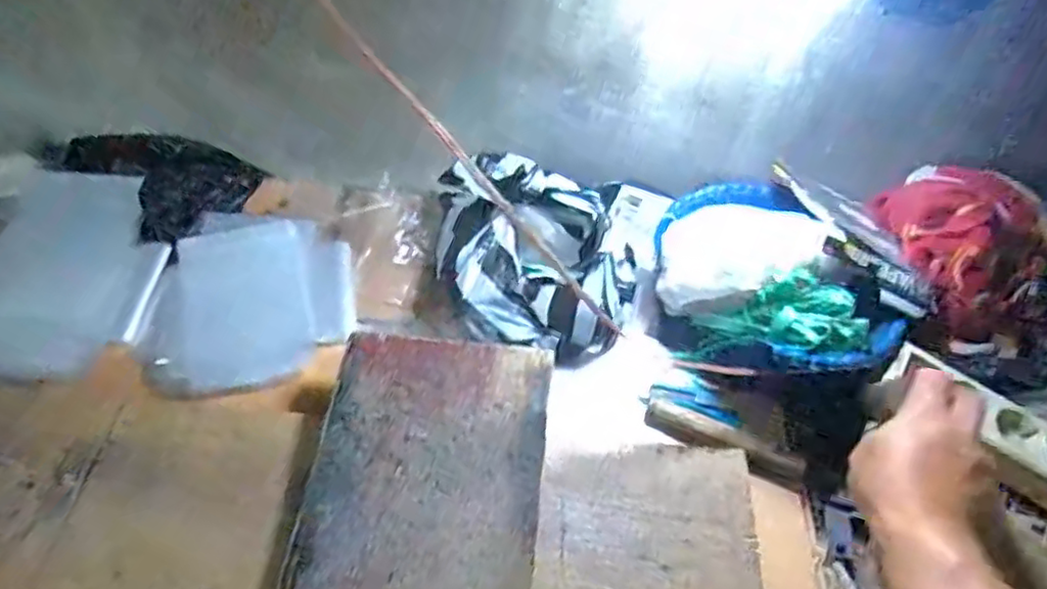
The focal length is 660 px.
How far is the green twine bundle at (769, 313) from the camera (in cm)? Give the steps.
Opposite edges: (694, 325), (867, 317)
Actual span ≈ 15.7 cm
Span in pixels = √((867 - 694)² + (325 - 317)²) = 173 px
Depth = focal length × actual span / span in pixels = 660 × 15.7 / 173 = 59.9 cm
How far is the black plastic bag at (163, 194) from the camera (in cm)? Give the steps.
Opposite edges: (38, 161), (272, 176)
Actual span ≈ 26.0 cm
Span in pixels = √((272 - 38)² + (176 - 161)²) = 234 px
Depth = focal length × actual span / span in pixels = 660 × 26.0 / 234 = 73.3 cm
